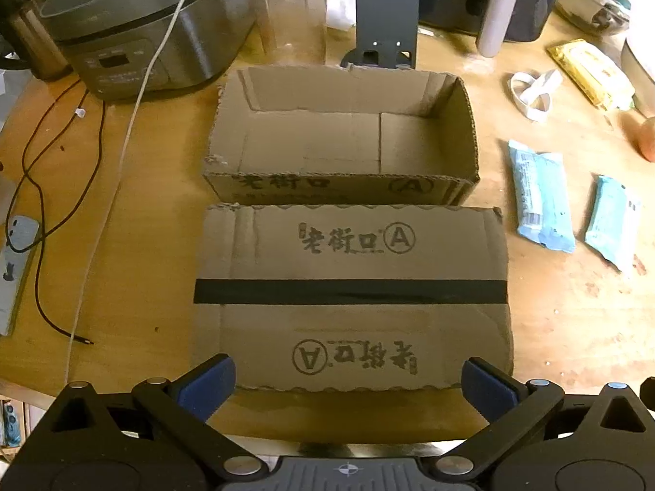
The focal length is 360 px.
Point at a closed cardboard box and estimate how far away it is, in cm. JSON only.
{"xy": [352, 299], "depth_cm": 23.8}
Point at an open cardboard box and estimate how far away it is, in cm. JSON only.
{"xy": [344, 129], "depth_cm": 36.7}
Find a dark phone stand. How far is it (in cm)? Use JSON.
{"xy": [385, 23], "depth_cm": 30.9}
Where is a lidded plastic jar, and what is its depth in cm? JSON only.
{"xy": [287, 3], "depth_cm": 26.8}
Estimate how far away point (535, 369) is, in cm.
31.0
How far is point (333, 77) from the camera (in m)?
0.323
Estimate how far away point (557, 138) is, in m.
0.385
